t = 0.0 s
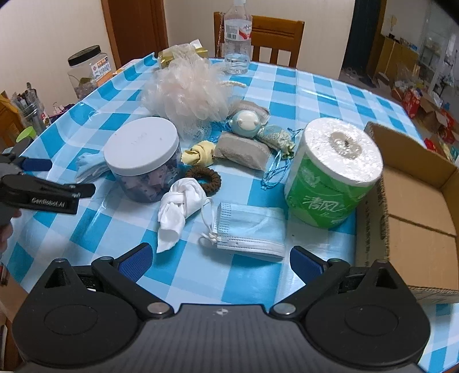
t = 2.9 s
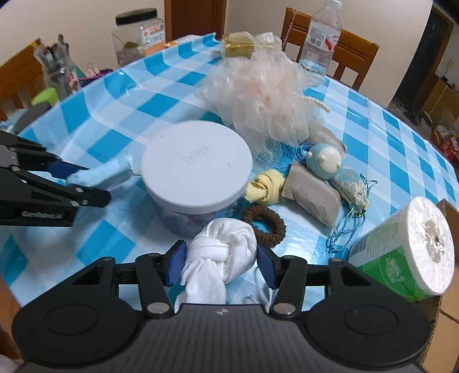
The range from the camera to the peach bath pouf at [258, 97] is 22 cm.
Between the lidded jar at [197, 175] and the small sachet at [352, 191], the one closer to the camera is the lidded jar.
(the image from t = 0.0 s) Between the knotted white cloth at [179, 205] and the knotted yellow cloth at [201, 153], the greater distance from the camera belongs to the knotted yellow cloth.
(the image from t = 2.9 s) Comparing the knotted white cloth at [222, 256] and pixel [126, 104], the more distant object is pixel [126, 104].
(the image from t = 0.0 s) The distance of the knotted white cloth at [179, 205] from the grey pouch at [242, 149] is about 12 cm.
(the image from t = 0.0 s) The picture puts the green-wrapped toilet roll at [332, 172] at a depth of 18 cm.
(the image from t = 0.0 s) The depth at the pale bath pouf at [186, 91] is 29 cm.
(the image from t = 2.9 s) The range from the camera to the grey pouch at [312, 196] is 23 cm.
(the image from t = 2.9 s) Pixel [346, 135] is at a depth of 33 cm.
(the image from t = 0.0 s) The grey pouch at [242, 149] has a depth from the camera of 30 cm.
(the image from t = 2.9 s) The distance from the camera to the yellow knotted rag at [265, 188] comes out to 23 cm.
